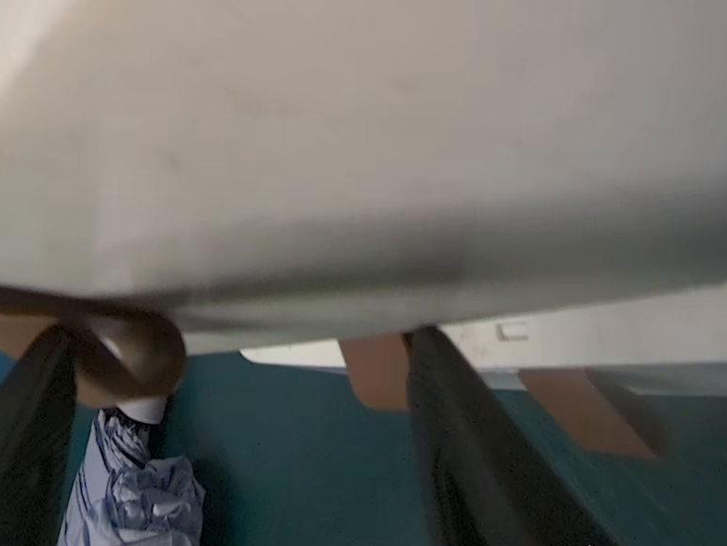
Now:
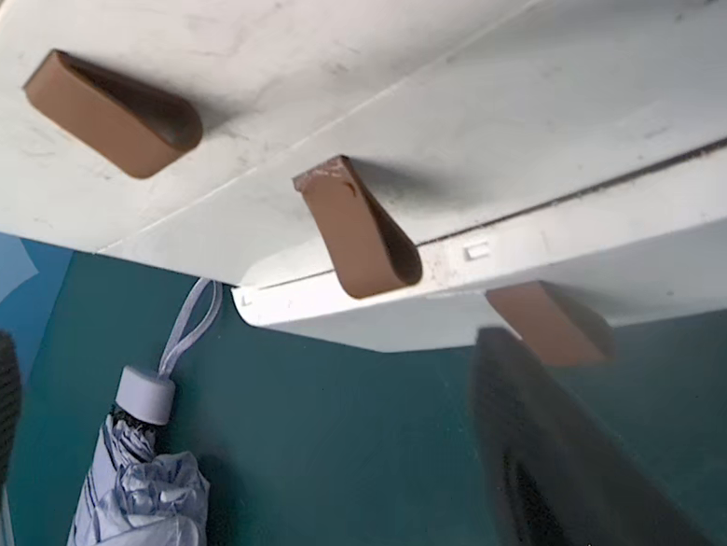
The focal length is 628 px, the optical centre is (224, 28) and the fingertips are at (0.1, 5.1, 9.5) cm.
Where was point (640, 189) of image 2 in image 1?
out of view
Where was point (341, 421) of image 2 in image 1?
[343, 432]
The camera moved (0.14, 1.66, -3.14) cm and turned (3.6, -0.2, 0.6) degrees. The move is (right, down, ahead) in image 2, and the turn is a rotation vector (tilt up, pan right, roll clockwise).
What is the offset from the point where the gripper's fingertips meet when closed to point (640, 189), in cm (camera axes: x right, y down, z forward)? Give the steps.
In image 1: out of view, so can't triangulate
Depth by eye ≈ 15.0 cm
Right of the camera ≈ 10.0 cm
Down from the camera ≈ 3.6 cm
From the fingertips = (right, down, depth) − fingertips = (10.0, 3.6, 15.0) − (0.1, 5.1, 9.5) = (9.9, -1.5, 5.5) cm
Between the fingers? no
